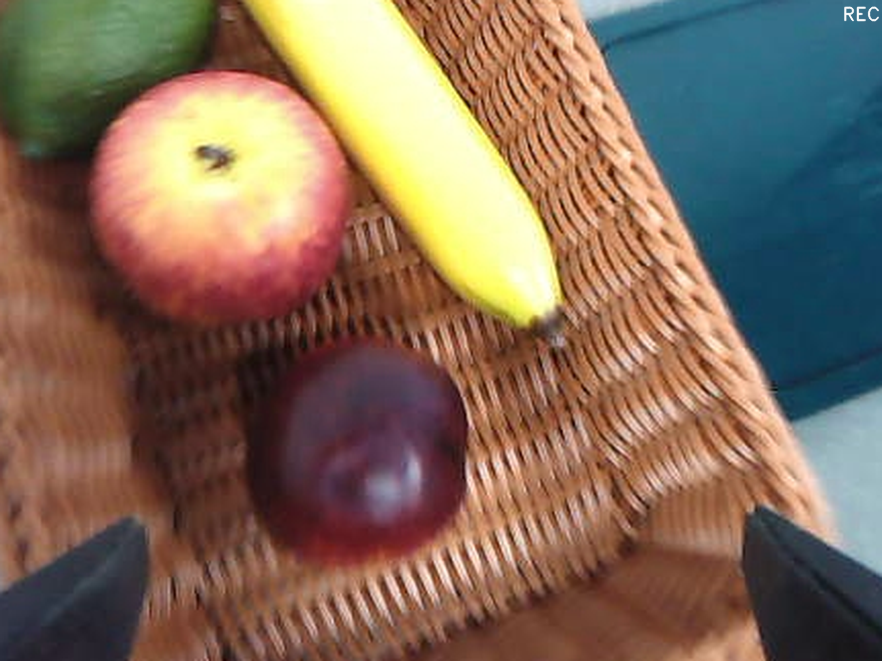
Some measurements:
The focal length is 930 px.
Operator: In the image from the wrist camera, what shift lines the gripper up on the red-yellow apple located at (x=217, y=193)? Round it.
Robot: left 0.06 m, up 0.02 m
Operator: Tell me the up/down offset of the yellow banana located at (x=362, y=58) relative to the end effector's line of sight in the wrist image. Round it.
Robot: up 0.05 m
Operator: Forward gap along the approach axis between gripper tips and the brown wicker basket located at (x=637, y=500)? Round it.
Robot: about 0.15 m
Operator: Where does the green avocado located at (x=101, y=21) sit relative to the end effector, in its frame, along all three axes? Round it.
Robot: left 0.10 m, up 0.06 m, forward 0.18 m
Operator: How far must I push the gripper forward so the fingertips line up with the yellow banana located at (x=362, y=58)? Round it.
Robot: about 0.19 m
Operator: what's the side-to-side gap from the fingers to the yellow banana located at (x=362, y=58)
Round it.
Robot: left 0.03 m
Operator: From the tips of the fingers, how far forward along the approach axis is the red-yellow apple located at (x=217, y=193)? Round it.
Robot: about 0.13 m
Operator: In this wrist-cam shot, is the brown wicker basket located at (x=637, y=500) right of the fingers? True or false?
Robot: true
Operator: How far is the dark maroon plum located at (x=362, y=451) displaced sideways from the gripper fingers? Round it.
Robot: left 0.02 m
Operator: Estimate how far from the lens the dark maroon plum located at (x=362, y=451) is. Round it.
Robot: about 0.23 m
